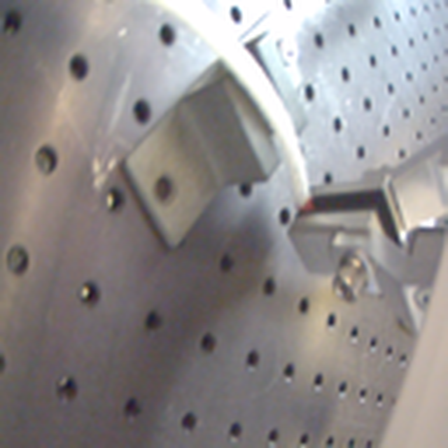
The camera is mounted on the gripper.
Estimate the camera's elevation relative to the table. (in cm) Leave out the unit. 11.5
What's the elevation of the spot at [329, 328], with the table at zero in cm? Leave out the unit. 0.0
